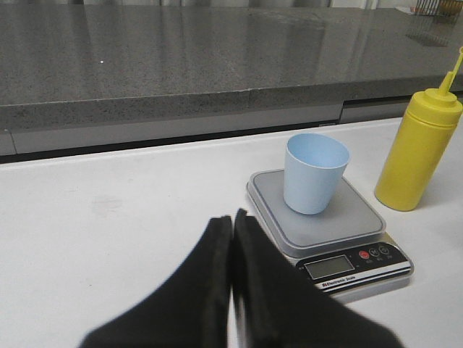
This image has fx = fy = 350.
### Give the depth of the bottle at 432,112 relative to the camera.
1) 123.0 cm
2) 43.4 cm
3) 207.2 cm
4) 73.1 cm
2

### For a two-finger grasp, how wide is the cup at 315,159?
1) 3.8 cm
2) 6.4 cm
2

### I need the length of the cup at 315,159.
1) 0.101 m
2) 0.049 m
1

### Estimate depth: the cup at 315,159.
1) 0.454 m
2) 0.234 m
1

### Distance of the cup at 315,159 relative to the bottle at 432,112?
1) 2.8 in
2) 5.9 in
2

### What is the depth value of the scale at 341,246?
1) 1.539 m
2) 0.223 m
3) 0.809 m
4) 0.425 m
4

